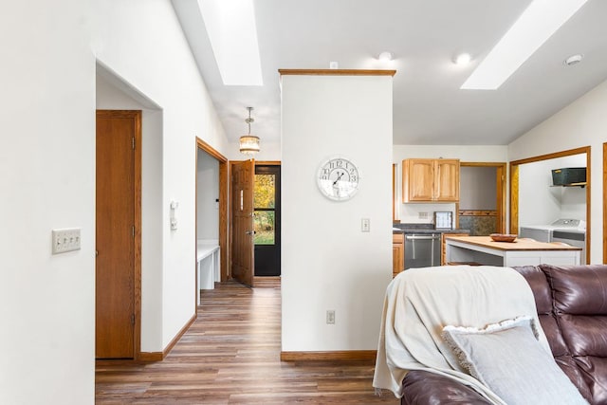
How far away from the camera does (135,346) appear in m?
2.82

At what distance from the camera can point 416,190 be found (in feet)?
18.6

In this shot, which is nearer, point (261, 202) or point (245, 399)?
point (245, 399)

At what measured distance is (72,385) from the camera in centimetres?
169

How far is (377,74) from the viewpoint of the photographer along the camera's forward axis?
112 inches

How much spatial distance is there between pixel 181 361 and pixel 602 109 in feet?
18.9

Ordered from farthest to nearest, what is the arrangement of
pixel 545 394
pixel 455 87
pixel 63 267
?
pixel 455 87, pixel 63 267, pixel 545 394

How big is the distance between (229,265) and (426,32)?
4605 millimetres

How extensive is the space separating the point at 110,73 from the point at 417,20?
2.85m

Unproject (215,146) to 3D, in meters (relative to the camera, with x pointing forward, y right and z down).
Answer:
(4.89, -1.32, -0.84)

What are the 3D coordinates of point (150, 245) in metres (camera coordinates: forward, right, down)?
(2.86, -1.35, 0.38)

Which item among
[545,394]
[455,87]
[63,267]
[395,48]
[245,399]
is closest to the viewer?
[545,394]

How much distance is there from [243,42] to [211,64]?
0.63 meters

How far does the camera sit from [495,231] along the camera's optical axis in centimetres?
681

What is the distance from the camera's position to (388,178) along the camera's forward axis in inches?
113

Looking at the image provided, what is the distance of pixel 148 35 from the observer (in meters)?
2.57

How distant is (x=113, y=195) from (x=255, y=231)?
3299 mm

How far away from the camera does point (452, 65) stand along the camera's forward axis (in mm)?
3918

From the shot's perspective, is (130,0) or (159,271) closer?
(130,0)

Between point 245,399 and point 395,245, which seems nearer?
point 245,399

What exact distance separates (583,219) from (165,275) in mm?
7133

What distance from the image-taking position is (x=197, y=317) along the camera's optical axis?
392 cm

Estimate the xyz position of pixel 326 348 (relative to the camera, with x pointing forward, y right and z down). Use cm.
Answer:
(283, 20, 128)
